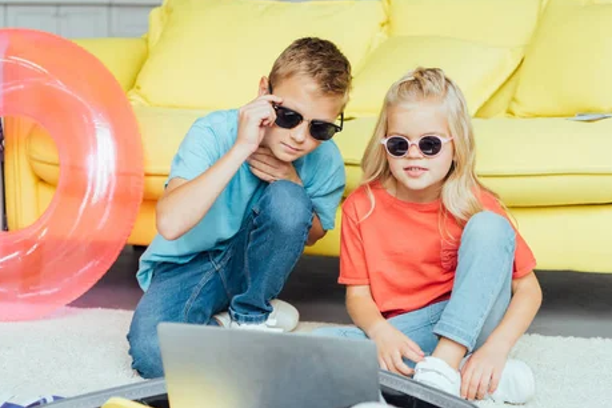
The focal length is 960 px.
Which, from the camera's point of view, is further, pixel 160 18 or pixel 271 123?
pixel 160 18

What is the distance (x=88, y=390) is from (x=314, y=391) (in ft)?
2.45

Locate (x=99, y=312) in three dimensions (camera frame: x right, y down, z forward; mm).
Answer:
(-508, 267, 2340)

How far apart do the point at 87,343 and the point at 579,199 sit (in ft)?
3.78

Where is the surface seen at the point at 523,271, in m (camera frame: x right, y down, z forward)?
(0.41, 0.13, 1.81)

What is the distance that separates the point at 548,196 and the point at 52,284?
1144 mm

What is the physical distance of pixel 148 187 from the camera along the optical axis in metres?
2.32

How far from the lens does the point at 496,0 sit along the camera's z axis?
2881mm

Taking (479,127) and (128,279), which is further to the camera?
(128,279)

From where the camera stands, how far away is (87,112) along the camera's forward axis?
87.0 inches

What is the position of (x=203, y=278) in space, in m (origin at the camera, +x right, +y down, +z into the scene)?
(-0.21, 0.15, 1.97)

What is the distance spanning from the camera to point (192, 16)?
9.90 ft

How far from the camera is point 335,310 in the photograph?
2.49 meters

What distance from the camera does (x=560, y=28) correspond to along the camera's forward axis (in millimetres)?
2635

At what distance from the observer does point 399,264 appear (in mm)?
1860

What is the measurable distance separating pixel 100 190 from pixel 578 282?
5.14 feet

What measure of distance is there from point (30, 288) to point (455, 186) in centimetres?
99

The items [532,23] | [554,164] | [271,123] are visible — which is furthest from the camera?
[532,23]

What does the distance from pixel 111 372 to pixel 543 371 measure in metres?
0.85

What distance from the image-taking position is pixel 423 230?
1.85 meters

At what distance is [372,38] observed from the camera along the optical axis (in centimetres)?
299

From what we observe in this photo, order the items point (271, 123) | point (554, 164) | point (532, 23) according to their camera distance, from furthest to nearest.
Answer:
point (532, 23)
point (554, 164)
point (271, 123)

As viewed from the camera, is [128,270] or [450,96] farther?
[128,270]
